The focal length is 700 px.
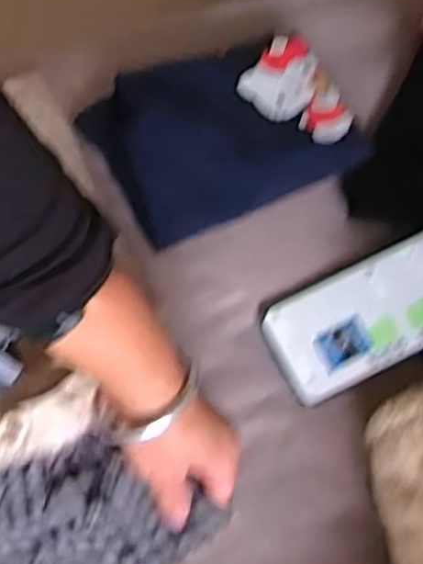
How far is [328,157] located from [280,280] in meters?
0.102

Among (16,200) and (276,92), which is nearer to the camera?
(16,200)

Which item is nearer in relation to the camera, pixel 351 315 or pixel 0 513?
pixel 0 513

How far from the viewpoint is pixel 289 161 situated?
53.5 centimetres

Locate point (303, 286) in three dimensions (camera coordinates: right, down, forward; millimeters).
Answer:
(69, 3, 540)

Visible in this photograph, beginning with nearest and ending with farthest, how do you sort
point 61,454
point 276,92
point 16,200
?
point 16,200, point 61,454, point 276,92

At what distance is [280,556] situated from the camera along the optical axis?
495mm

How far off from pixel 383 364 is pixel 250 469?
124mm

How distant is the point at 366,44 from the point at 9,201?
0.424 metres

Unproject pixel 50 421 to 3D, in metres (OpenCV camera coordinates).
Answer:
(-0.097, 0.083, 0.422)

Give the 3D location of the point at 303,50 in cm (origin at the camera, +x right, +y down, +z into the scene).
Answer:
(7.5, -19.1, 57.5)

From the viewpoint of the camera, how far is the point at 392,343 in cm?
53.2

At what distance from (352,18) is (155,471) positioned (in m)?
0.432

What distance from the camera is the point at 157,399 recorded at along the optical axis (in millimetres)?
378

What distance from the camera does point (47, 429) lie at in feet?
1.383

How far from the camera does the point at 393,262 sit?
21.51 inches

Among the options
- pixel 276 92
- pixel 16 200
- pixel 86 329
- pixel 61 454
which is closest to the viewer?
pixel 16 200

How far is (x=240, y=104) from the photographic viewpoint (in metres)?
0.549

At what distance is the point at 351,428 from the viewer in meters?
0.518

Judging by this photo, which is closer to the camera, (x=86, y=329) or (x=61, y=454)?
(x=86, y=329)

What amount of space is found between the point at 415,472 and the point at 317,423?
0.087 meters

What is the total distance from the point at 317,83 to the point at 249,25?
9.7cm

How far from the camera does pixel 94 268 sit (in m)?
0.332
